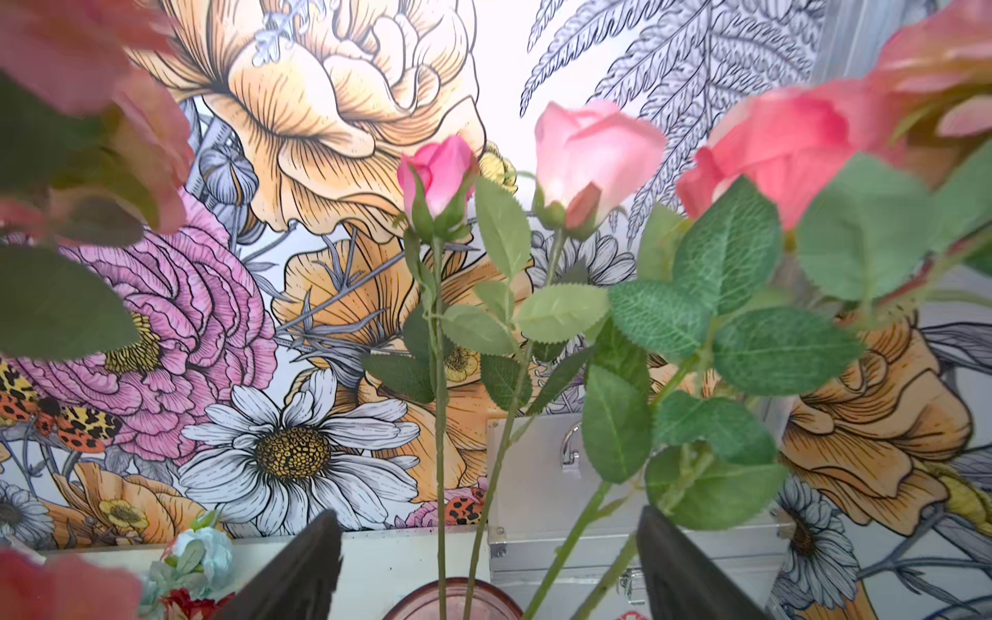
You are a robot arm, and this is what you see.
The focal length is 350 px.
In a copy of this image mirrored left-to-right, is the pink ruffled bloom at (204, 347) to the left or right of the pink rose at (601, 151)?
Right
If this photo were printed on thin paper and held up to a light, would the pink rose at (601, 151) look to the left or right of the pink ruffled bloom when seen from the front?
Right
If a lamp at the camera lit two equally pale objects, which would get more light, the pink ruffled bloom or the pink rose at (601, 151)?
The pink rose
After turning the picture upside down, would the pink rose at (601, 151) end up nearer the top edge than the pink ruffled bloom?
No
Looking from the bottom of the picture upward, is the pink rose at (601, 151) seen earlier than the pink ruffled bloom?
No
